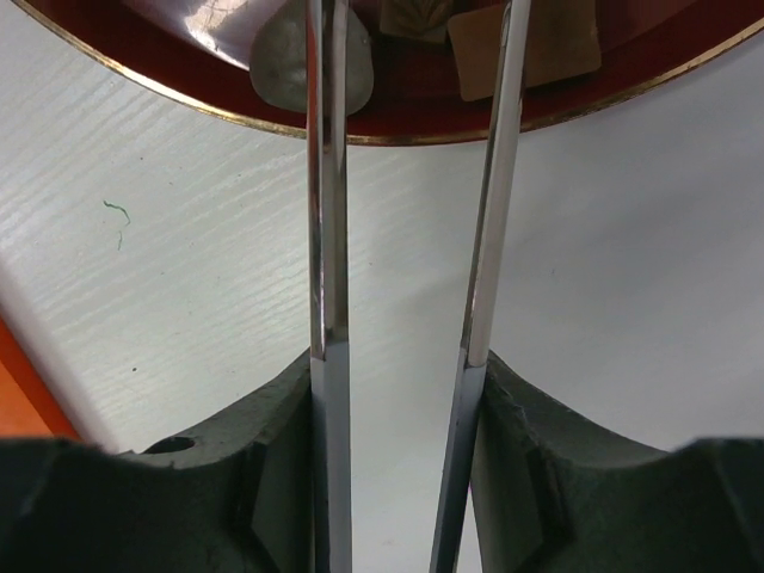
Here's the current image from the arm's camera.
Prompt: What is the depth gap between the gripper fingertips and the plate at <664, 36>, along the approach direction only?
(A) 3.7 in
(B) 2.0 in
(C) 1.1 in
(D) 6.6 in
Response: (B)

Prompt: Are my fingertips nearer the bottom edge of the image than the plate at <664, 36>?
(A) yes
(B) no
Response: (A)

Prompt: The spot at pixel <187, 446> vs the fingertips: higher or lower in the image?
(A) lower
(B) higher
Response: (A)

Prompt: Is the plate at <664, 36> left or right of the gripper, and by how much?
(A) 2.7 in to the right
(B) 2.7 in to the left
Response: (A)

